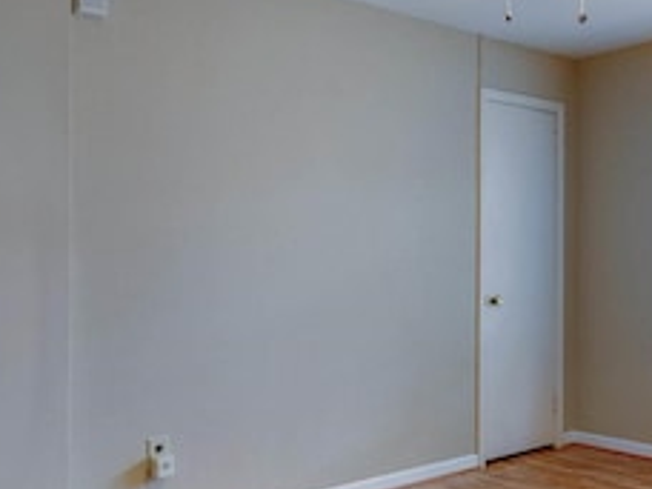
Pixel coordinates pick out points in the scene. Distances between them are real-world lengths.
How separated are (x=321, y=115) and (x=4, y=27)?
148 centimetres

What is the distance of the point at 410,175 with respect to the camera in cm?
431

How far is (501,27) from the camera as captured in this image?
4451 millimetres

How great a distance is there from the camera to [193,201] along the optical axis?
11.6 feet

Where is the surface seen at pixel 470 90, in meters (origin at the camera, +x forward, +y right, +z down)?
(4.56, 0.83, -0.86)

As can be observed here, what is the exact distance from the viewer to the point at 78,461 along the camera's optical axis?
127 inches

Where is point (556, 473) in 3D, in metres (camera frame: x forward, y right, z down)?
(4.37, 1.29, 1.27)

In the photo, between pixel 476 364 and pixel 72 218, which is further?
pixel 476 364

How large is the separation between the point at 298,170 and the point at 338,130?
0.32 metres

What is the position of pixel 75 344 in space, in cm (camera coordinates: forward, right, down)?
(324, -94, 39)

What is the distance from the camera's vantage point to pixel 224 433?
3.63 m

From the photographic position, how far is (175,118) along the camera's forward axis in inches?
138

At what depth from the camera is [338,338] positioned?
158 inches

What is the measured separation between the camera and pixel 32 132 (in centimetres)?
303

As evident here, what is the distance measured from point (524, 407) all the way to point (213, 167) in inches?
96.6

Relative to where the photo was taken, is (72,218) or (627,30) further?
(627,30)

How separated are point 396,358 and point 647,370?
1.58 metres

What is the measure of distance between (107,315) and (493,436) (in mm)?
2398

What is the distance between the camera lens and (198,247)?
3567 mm

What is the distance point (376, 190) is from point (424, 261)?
0.49 metres
